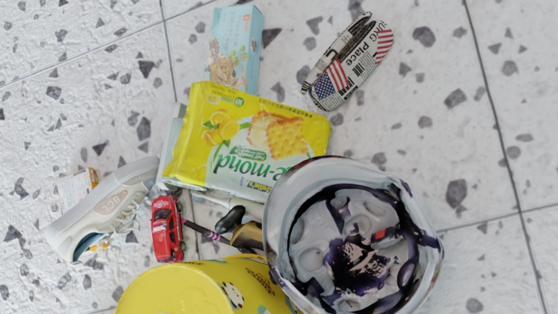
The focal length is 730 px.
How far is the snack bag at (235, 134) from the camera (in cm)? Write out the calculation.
Edge pixels: (185, 108), (327, 151)
Physical span ≈ 22.9 cm
Span in the image = √((327 - 185)² + (151 - 108)²) = 148 px
Depth = focal length · physical span / span in the image = 730 · 22.9 / 148 = 113.0 cm
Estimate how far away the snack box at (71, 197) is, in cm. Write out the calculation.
Edge pixels: (88, 167), (95, 244)
Physical span ≈ 14.2 cm
Span in the image = √((95 - 88)² + (244 - 167)²) = 77 px
Depth = focal length · physical span / span in the image = 730 · 14.2 / 77 = 134.6 cm
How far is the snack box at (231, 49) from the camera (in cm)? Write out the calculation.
Edge pixels: (241, 4), (231, 87)
Physical span ≈ 14.1 cm
Span in the image = √((241 - 231)² + (87 - 4)²) = 84 px
Depth = focal length · physical span / span in the image = 730 · 14.1 / 84 = 122.5 cm
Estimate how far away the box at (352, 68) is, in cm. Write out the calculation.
Edge pixels: (383, 22), (313, 103)
Physical span ≈ 16.9 cm
Span in the image = √((383 - 313)² + (103 - 22)²) = 107 px
Depth = focal length · physical span / span in the image = 730 · 16.9 / 107 = 115.3 cm
